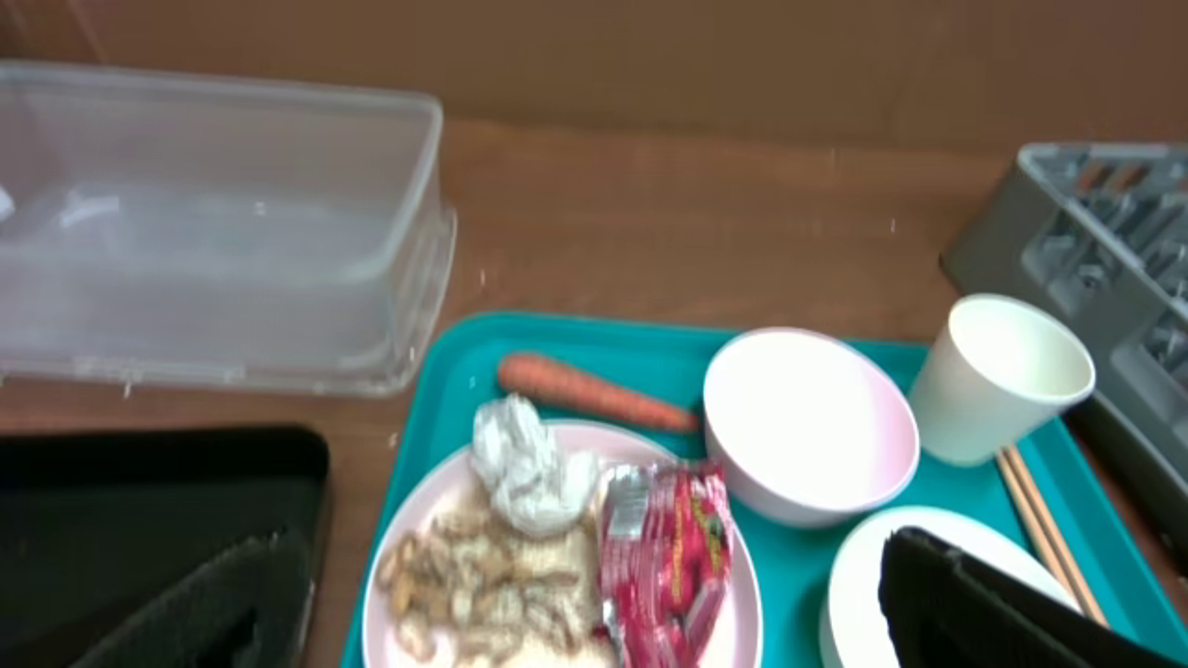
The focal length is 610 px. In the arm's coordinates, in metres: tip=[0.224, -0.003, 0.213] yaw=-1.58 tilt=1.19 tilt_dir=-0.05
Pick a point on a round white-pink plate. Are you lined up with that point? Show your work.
Round white-pink plate: at (442, 487)
Spot straight below the gripper: below the picture
Gap right in the picture ≈ -0.062 m
Gap up in the picture ≈ 0.117 m
Picture right, in the arm's axes = (cos(yaw), sin(yaw)) = (cos(-1.58), sin(-1.58)) = (-0.009, -1.000)
Picture up, in the arm's axes = (-sin(yaw), cos(yaw)) = (1.000, -0.009)
Move = gap right × picture right + gap up × picture up = -0.062 × (-0.009, -1.000) + 0.117 × (1.000, -0.009) = (0.118, 0.061) m
Target = tip + move = (0.224, -0.003) + (0.118, 0.061) = (0.342, 0.058) m
Distance to move = √(0.118² + 0.061²) = 0.133 m
Lined up (within 0.02 m)? 0.133 ≥ 0.02, so no
